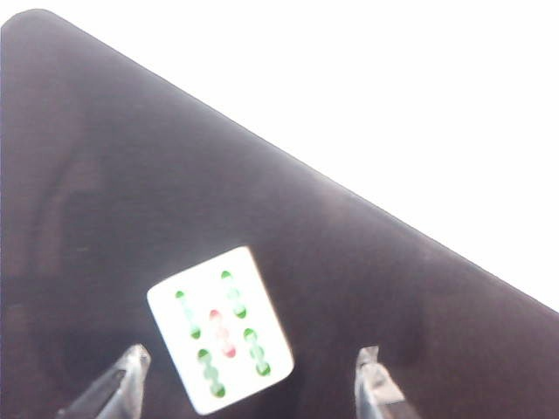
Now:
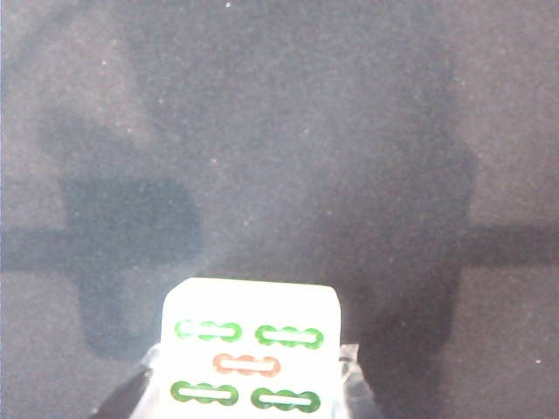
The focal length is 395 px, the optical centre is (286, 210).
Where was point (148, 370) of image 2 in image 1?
on the gripper
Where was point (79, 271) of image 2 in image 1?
out of view
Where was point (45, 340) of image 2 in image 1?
out of view
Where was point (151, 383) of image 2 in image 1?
on the gripper
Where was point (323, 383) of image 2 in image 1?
out of view
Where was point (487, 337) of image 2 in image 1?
out of view
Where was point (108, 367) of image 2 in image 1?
out of view
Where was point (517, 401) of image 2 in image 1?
out of view
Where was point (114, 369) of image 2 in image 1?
out of view
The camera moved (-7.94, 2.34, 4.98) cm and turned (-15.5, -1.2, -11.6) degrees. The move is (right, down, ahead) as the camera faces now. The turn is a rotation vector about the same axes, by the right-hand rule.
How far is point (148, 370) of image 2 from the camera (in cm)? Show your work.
Match in image 1: it moves with the camera, so can't triangulate
Depth ≈ 8.7 cm
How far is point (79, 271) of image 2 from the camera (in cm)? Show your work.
Match in image 1: out of view, so can't triangulate
Depth ≈ 11.6 cm
